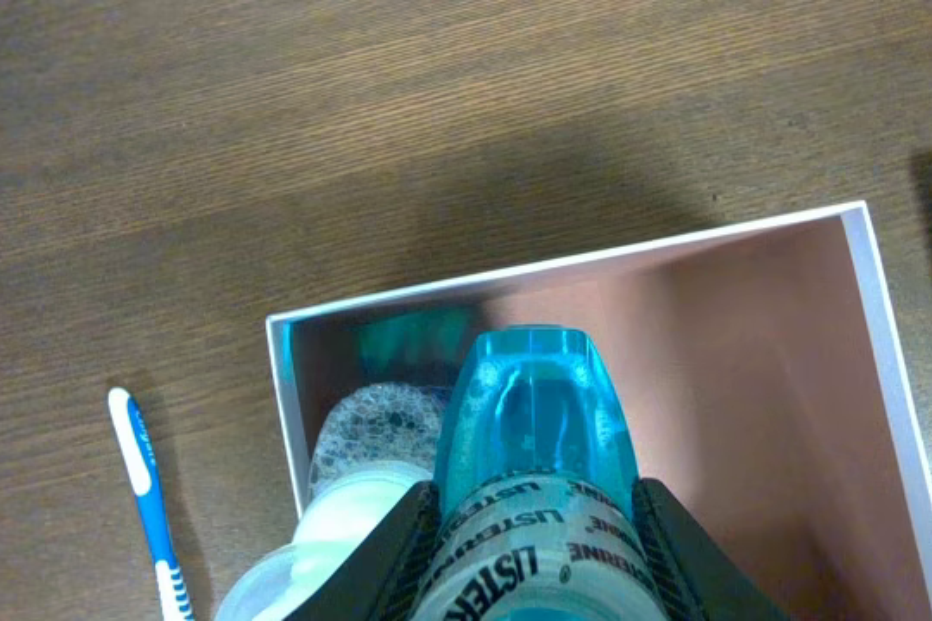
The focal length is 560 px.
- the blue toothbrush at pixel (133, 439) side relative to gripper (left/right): Left
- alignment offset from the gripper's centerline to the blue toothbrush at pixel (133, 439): Left by 0.185 m, then down by 0.090 m
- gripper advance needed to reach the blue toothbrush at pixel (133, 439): 0.128 m
